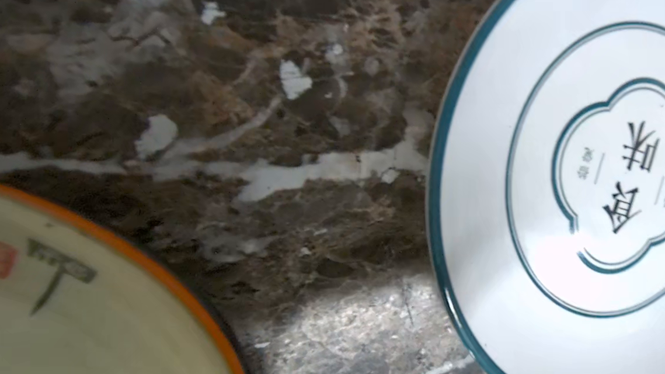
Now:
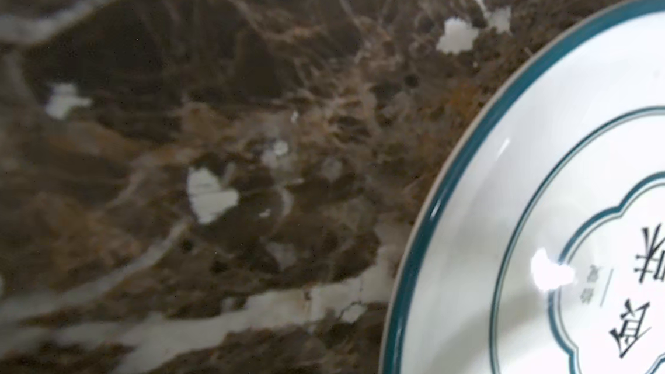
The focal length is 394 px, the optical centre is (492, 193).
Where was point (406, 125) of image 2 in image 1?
[422, 36]
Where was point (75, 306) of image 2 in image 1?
[216, 149]
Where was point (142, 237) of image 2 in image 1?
[253, 105]
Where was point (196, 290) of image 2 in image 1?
[286, 146]
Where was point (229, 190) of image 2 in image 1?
[306, 77]
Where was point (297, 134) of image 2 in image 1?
[348, 39]
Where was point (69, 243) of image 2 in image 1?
[213, 106]
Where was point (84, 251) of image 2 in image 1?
[221, 112]
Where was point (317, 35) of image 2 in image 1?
out of view
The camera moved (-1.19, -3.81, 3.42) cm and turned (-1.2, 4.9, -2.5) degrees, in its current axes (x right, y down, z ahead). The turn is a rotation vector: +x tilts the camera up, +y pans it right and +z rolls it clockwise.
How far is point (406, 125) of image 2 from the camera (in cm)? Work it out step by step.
Same point in image 1: (422, 36)
Lens distortion: small, but non-square pixels can throw off triangulation
Depth by eye: about 9.5 cm
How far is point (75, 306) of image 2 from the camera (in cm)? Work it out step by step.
Same point in image 1: (216, 149)
Lens distortion: small, but non-square pixels can throw off triangulation
Depth by eye: about 7.4 cm
